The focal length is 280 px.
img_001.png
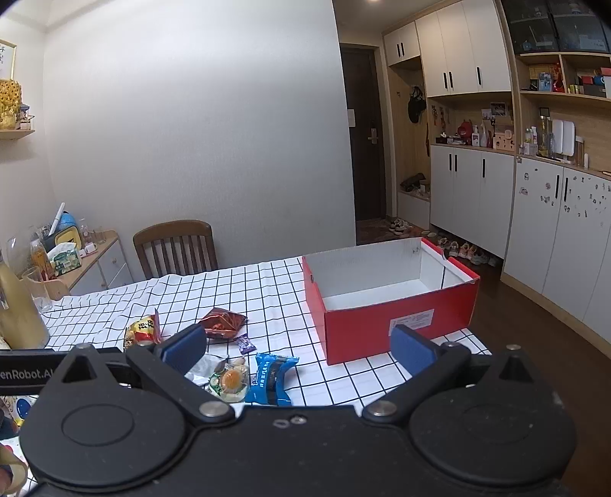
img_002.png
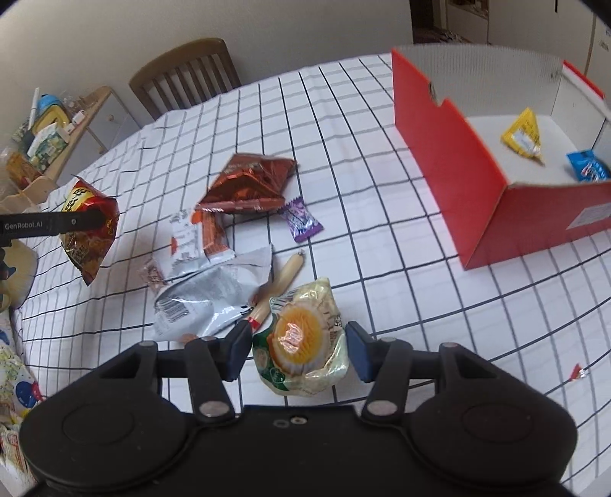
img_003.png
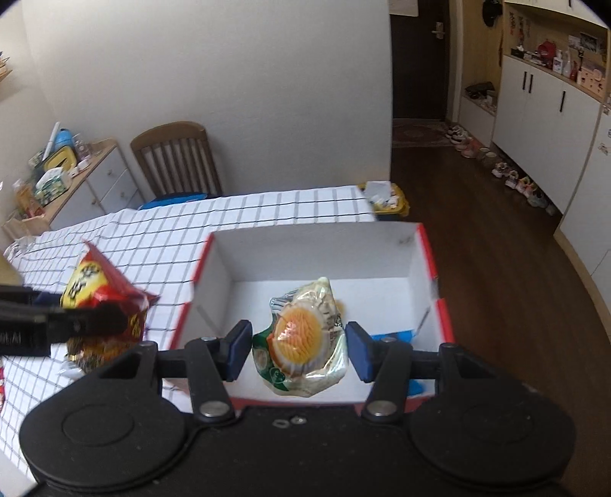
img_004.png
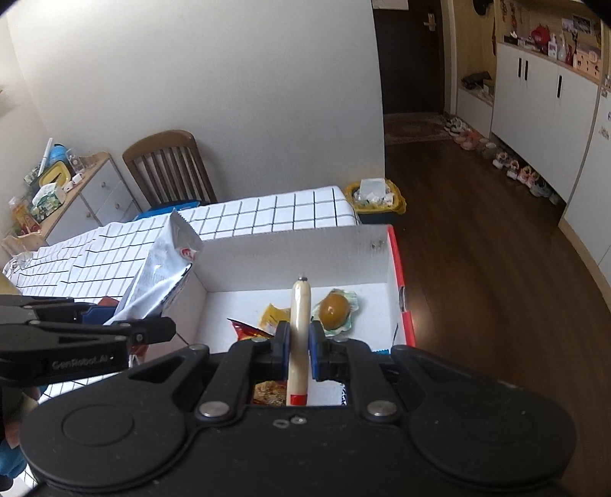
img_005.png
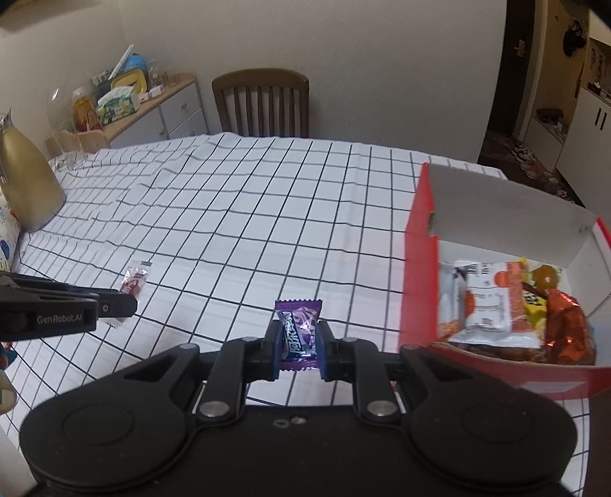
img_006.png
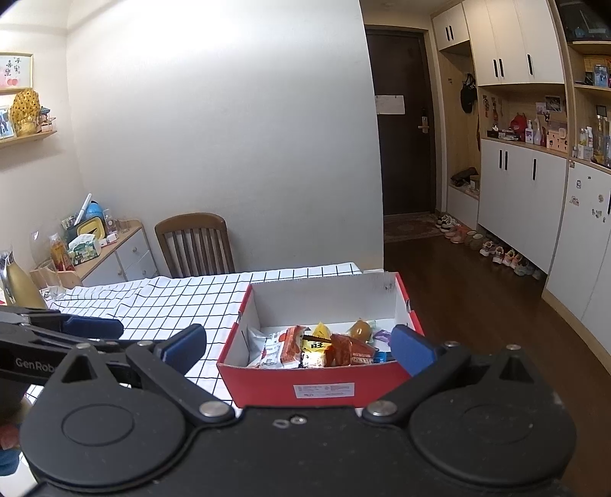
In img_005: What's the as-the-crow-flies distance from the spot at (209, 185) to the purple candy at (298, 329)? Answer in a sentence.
The estimated distance from the purple candy at (298, 329) to the spot at (209, 185) is 38.1 cm.
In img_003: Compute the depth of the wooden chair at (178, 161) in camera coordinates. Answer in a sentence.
The photo places the wooden chair at (178, 161) at a depth of 117.0 cm.
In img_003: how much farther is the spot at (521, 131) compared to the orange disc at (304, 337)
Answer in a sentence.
The depth of the spot at (521, 131) minus the depth of the orange disc at (304, 337) comes out to 128.4 cm.
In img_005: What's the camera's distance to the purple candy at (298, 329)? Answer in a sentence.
The camera depth at the purple candy at (298, 329) is 13.6 cm.
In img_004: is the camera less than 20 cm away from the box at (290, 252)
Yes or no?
no
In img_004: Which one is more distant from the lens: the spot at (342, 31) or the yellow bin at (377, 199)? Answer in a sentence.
Of the spot at (342, 31) and the yellow bin at (377, 199), the more distant from the viewpoint is the yellow bin at (377, 199).
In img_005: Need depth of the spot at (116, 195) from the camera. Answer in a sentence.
The photo places the spot at (116, 195) at a depth of 46.5 cm.
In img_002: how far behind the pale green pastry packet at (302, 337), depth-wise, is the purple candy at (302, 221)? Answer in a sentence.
The purple candy at (302, 221) is more remote from the camera than the pale green pastry packet at (302, 337) by 14.3 cm.
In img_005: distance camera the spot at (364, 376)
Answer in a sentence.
The estimated depth of the spot at (364, 376) from the camera is 7.3 cm.
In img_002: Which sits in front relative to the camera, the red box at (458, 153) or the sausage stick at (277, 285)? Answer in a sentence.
In the comparison between the red box at (458, 153) and the sausage stick at (277, 285), the closer to the camera is the red box.
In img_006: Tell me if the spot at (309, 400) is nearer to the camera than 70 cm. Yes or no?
yes
